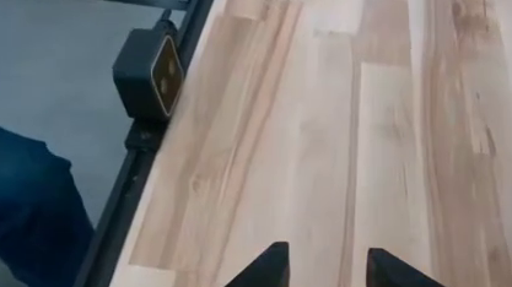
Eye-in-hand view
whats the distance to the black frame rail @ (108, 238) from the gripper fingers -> 7.2 in.
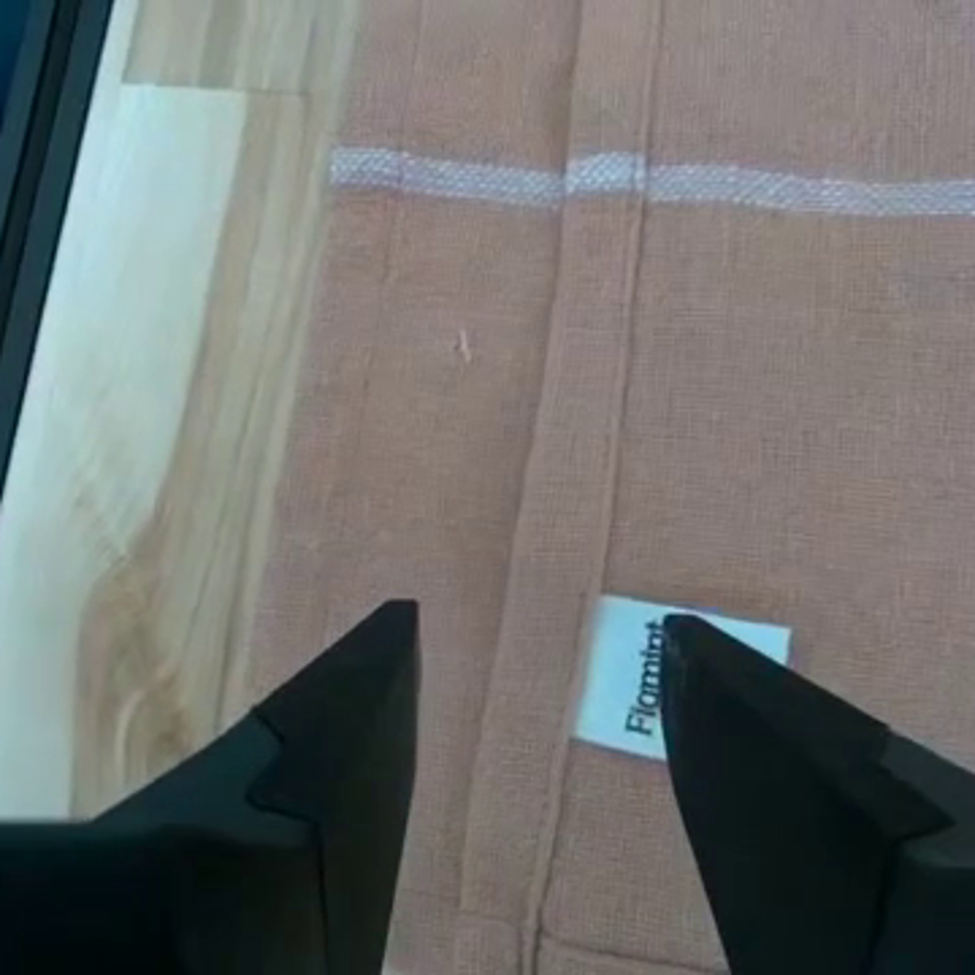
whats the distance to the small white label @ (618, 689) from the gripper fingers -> 1.8 in.
